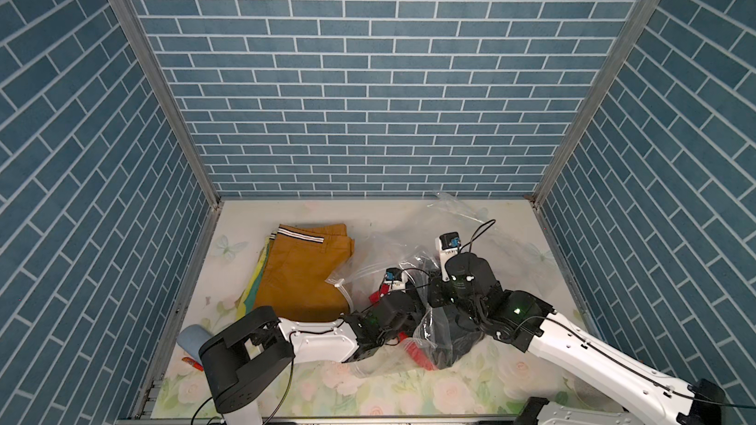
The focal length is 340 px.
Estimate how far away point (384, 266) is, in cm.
76.6
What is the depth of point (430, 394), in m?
0.818
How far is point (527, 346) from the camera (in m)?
0.516
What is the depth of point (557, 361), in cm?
49.5
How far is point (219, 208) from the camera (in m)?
1.226
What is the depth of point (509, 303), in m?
0.546
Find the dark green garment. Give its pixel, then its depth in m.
(249, 307), 0.874 m
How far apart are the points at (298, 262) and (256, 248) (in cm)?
22.7
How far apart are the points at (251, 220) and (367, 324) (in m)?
0.665
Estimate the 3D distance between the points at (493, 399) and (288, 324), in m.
0.582
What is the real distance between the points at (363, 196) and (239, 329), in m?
0.845
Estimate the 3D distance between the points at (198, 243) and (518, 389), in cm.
106.0
